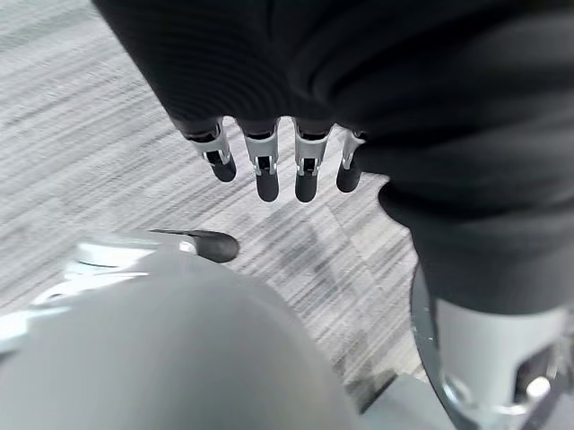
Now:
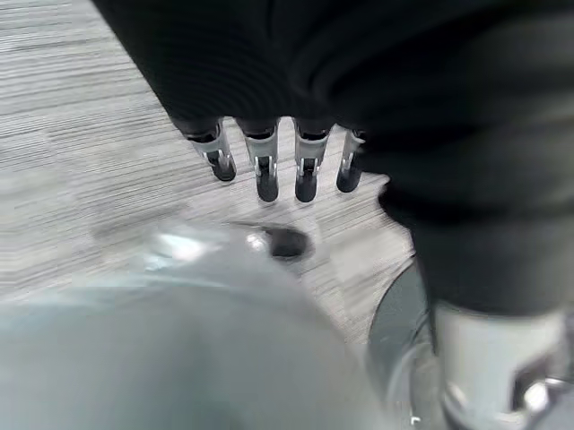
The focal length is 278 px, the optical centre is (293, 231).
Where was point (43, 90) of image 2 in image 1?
[57, 165]
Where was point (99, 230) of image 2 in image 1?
hidden
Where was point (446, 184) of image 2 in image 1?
on the gripper
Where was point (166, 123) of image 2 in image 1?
[174, 165]
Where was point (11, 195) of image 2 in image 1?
[57, 268]
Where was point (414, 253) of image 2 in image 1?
on the gripper
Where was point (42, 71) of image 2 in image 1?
[51, 148]
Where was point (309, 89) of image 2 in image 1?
on the gripper
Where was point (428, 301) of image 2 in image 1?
on the gripper
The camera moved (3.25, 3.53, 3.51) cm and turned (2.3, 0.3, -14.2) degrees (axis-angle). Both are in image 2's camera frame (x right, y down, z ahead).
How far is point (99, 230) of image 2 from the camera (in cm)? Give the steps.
Match in image 1: hidden, so can't triangulate
Estimated depth ~ 45.3 cm
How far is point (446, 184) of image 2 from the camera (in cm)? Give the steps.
Match in image 1: it moves with the camera, so can't triangulate
Estimated depth ~ 5.5 cm
